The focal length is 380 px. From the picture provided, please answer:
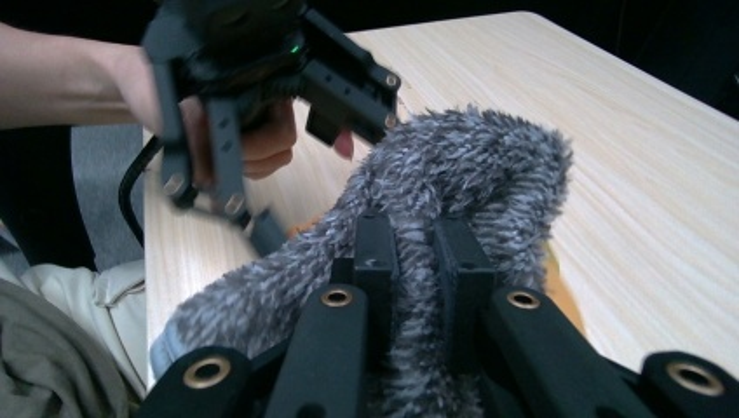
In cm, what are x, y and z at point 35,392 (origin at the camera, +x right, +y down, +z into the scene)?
(-22.6, 12.5, 25.6)

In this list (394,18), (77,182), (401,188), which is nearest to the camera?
(401,188)

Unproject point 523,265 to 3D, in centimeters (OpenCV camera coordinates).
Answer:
(3.4, 1.3, 8.4)

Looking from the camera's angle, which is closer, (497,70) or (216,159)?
(216,159)

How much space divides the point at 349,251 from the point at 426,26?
573mm

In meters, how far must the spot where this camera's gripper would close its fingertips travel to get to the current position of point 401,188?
0.031

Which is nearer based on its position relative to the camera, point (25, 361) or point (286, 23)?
point (286, 23)

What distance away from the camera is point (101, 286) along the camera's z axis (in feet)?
1.093

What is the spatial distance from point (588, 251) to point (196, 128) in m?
0.275

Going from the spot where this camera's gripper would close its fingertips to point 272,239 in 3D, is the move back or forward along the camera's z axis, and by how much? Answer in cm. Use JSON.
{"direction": "forward", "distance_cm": 2.4}

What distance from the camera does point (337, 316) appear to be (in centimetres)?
6.2

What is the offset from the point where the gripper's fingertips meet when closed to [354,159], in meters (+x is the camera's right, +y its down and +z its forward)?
(-0.022, -0.052, 0.235)

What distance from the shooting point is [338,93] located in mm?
164

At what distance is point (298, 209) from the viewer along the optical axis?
303 mm

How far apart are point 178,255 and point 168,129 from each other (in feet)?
0.508

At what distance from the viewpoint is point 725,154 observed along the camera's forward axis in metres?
0.373

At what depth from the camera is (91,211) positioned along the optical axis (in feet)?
3.780

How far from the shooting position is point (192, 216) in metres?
0.293

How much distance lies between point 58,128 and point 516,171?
43.5cm

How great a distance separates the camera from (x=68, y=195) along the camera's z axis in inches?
15.84

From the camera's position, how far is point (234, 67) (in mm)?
151

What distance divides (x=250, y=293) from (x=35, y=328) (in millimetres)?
313

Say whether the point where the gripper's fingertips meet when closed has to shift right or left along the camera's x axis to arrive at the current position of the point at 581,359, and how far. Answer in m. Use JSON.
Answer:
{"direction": "right", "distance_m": 0.020}

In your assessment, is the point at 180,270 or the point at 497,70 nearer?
the point at 180,270

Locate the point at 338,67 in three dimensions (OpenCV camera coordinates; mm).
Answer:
(-14, -65, 174)

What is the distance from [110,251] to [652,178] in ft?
3.986

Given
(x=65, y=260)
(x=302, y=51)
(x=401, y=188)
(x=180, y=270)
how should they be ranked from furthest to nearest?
(x=65, y=260), (x=180, y=270), (x=302, y=51), (x=401, y=188)
